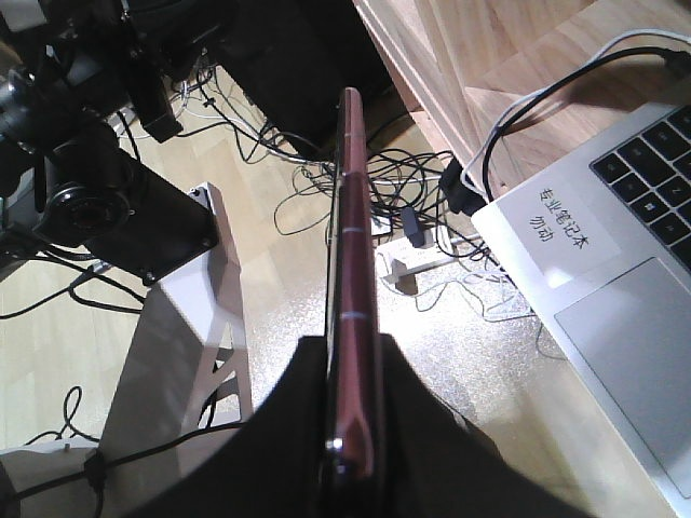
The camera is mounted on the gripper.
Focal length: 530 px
Estimate the camera's range to pixel x=405, y=379.
Answer:
95 mm.
Okay, pixel x=97, y=329 versus pixel x=519, y=338: which one's closer to the camera?
Answer:
Pixel x=519, y=338.
Next, the distance between pixel x=229, y=133 and pixel x=540, y=492.
Answer:
1777 mm.
Depth to pixel x=642, y=163, please.
Answer:
375 mm.
